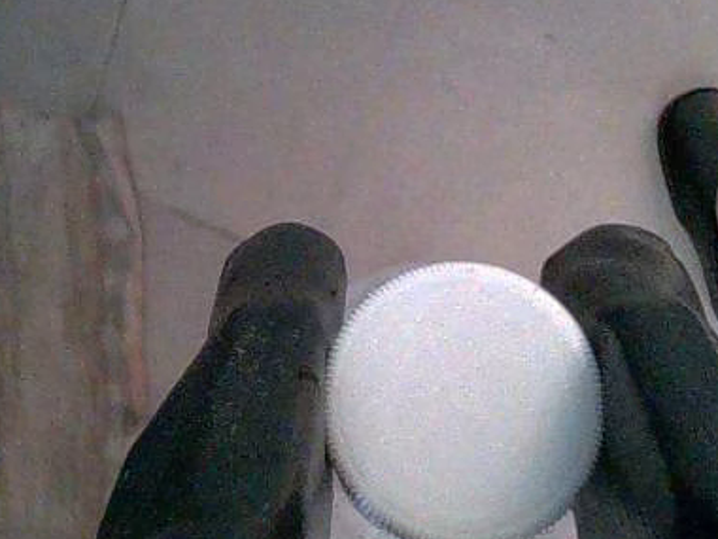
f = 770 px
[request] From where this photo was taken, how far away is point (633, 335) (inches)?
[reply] 3 inches or so.
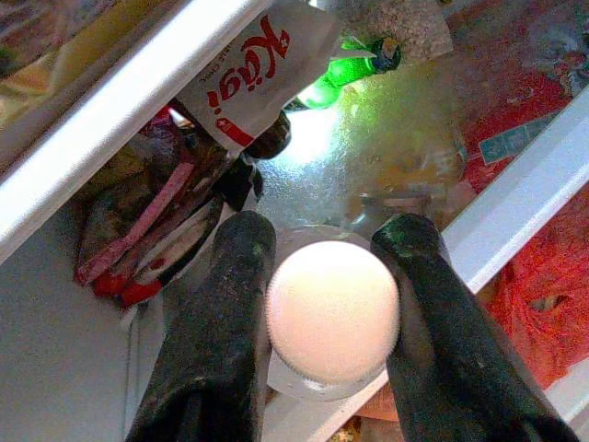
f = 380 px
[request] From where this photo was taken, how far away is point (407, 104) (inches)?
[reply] 13 inches or so.
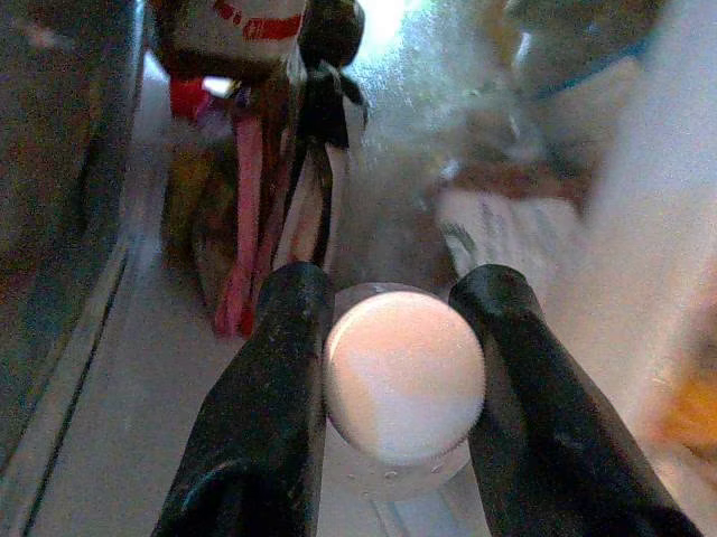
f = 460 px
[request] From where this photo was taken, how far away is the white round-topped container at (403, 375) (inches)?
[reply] 3 inches or so.
